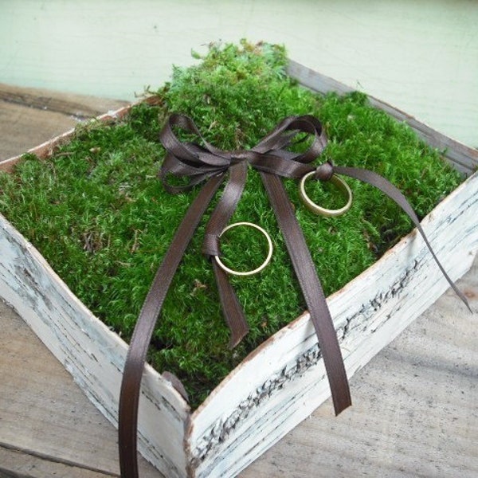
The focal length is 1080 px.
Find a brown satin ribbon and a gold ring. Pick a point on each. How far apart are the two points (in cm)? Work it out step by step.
Brown satin ribbon: pixel (300, 257), depth ≈ 39.4 cm
Gold ring: pixel (256, 269), depth ≈ 39.2 cm
Difference in the image plane ≈ 1.7 cm
Depth difference = 39.4 − 39.2 = 0.2 cm
Total distance = √(difference in the image plane² + depth difference²) = √(1.7² + 0.2²) = 1.7 cm
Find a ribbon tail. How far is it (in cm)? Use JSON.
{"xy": [311, 291], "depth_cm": 38.6}
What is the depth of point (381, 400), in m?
0.441
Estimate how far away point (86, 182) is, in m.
0.440
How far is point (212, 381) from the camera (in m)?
0.376
